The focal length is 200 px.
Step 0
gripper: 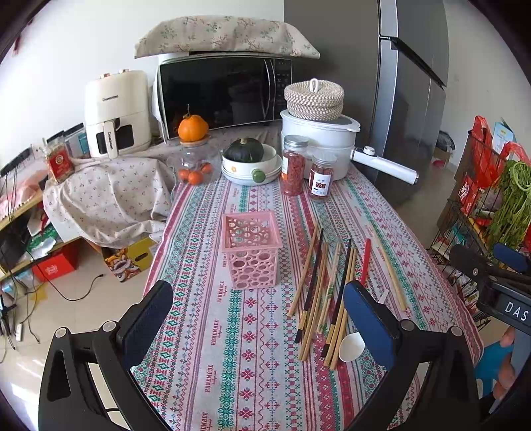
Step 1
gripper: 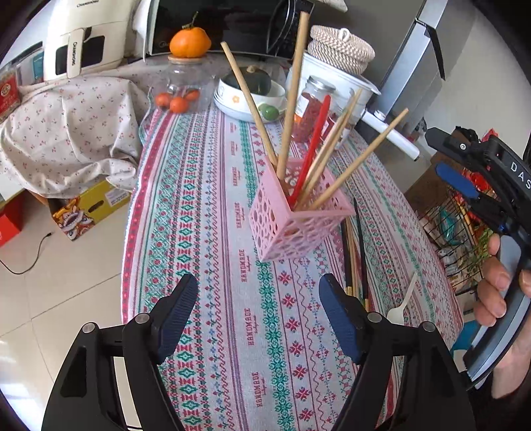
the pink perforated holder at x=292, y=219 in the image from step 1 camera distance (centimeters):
16
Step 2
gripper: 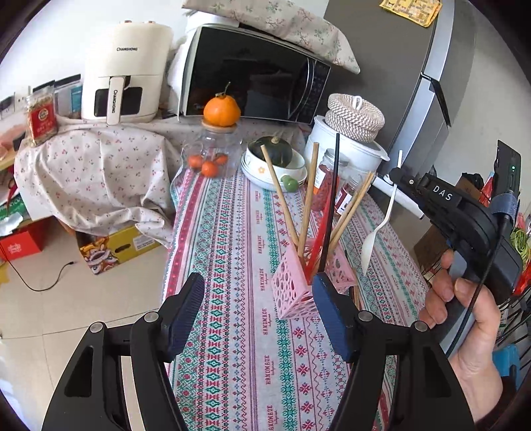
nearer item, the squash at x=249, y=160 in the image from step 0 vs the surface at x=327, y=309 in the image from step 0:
surface at x=327, y=309 in the image from step 0
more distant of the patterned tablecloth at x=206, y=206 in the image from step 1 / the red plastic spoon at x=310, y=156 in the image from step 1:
patterned tablecloth
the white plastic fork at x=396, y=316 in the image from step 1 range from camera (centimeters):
23
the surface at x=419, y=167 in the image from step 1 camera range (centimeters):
163
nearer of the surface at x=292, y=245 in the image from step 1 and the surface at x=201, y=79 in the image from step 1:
surface at x=292, y=245 in the image from step 1
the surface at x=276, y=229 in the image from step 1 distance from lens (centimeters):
19
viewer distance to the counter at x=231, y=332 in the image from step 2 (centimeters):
24
